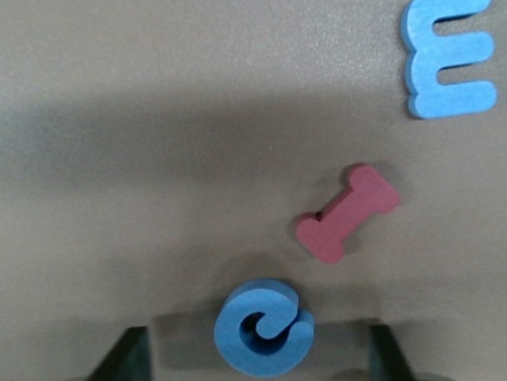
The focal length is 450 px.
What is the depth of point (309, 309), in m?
0.151
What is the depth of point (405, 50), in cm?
13.4
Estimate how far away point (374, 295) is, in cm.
14.9
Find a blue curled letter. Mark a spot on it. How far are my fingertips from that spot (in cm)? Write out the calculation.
Where the fingertips would meet: at (259, 338), depth: about 16.4 cm
Blue curled letter: at (264, 335), depth: about 14.5 cm
Ahead = object depth - fingertip depth = 14.5 - 16.4 = -1.9 cm
Right of the fingertips: about 0.3 cm
Down from the fingertips: about -0.8 cm
Straight-line distance = sqrt(ahead^2 + right^2 + down^2) = sqrt((-1.9)^2 + 0.3^2 + (-0.8)^2) = 2.1 cm
